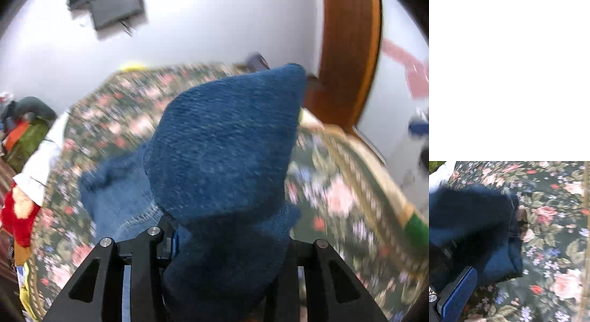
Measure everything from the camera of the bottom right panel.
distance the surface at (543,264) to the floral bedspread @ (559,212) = 11.7 centimeters
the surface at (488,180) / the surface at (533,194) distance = 17.1 centimeters
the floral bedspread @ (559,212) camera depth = 28.8 centimeters
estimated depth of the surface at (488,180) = 42.3 centimeters
